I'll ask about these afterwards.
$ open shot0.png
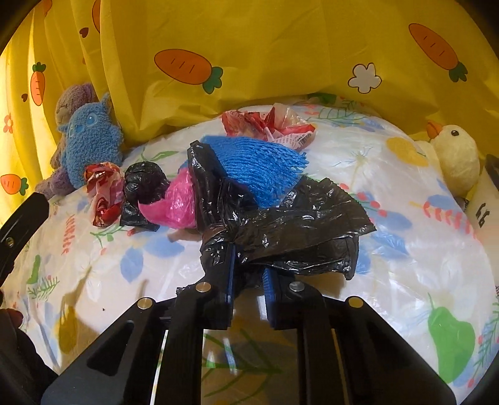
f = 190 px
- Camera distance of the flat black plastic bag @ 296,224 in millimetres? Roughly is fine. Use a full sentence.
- The estimated depth of the flat black plastic bag @ 296,224 from the camera is 105 mm.
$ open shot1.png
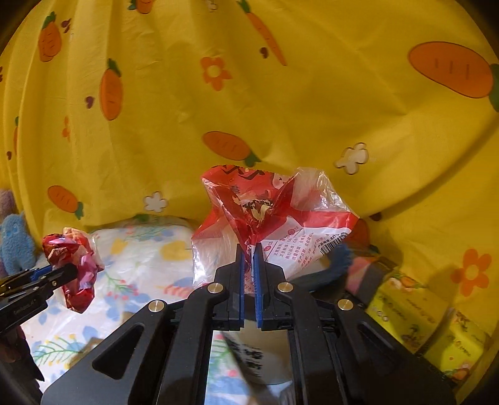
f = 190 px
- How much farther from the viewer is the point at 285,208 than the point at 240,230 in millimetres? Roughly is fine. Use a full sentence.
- The depth of the point at 285,208 minus the depth of the point at 240,230 comes out to 24 mm.
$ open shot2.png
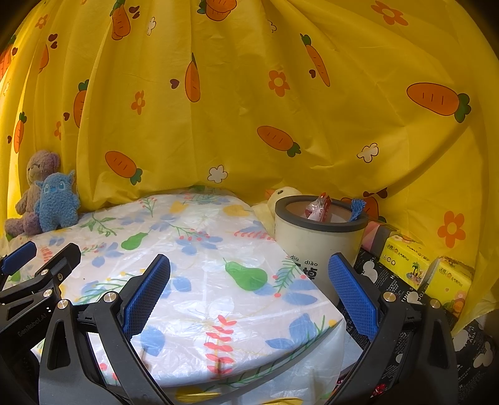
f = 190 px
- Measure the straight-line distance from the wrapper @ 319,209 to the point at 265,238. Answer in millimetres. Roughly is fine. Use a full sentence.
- The distance separating the wrapper @ 319,209 and the point at 265,238 is roughly 144 mm.
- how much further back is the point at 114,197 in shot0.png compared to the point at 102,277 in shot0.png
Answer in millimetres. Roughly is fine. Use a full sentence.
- Seen from the camera, the point at 114,197 in shot0.png lies further off than the point at 102,277 in shot0.png by about 69 mm.
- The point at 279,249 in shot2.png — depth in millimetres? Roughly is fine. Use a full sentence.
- Seen from the camera, the point at 279,249 in shot2.png lies at a depth of 382 mm.
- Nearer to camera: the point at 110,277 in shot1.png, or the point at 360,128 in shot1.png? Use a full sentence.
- In the depth comparison of the point at 110,277 in shot1.png and the point at 360,128 in shot1.png, the closer one is the point at 360,128 in shot1.png.
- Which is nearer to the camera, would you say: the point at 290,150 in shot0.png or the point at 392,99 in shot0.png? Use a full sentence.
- In the depth comparison of the point at 290,150 in shot0.png and the point at 392,99 in shot0.png, the closer one is the point at 290,150 in shot0.png.
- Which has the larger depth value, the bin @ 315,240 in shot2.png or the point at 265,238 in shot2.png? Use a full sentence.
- Of the bin @ 315,240 in shot2.png and the point at 265,238 in shot2.png, the camera is farther from the point at 265,238 in shot2.png.
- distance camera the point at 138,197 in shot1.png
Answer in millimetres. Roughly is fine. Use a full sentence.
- Looking through the camera, the point at 138,197 in shot1.png is about 436 mm away.
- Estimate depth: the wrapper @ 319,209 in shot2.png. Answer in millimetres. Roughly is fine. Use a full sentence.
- The range from the camera to the wrapper @ 319,209 in shot2.png is 428 mm.
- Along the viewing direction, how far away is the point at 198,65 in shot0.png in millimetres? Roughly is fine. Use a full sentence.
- The point at 198,65 in shot0.png appears at a camera distance of 321 mm.
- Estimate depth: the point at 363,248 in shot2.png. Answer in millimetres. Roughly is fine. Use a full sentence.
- Measured from the camera, the point at 363,248 in shot2.png is 473 mm away.
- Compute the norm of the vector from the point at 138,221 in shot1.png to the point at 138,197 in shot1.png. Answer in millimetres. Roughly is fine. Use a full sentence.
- The distance from the point at 138,221 in shot1.png to the point at 138,197 in shot1.png is 114 mm.
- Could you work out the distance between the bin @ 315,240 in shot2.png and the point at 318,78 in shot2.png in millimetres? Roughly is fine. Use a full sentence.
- The direct distance between the bin @ 315,240 in shot2.png and the point at 318,78 in shot2.png works out to 483 mm.
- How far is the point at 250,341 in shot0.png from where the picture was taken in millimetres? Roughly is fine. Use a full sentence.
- The point at 250,341 in shot0.png sits 109 mm from the camera.
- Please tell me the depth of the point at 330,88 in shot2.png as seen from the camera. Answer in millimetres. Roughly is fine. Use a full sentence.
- The distance between the camera and the point at 330,88 in shot2.png comes out to 441 mm.
